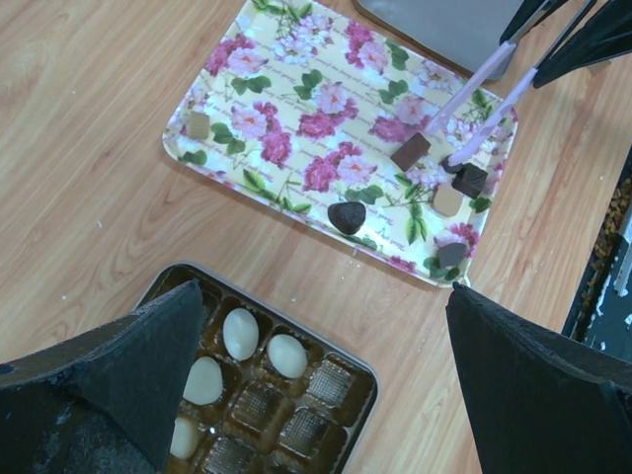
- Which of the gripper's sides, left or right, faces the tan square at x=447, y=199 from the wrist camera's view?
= right
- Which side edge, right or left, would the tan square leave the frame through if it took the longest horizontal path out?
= left
